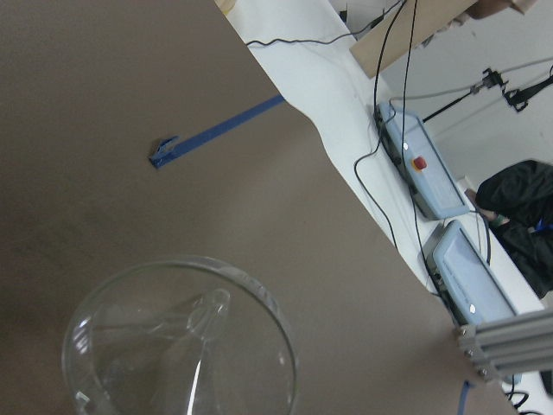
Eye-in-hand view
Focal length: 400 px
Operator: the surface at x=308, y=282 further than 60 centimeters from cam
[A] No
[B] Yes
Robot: A
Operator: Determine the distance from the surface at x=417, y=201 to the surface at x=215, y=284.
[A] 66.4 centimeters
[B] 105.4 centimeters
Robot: A
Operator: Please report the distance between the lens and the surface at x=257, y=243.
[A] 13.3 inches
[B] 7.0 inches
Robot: A
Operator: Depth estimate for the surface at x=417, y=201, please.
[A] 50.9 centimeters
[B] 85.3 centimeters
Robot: B
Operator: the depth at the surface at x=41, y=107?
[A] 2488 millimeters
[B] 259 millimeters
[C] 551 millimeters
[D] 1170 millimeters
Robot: B
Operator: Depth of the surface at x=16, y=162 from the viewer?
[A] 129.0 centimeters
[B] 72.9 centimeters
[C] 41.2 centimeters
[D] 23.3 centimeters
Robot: D
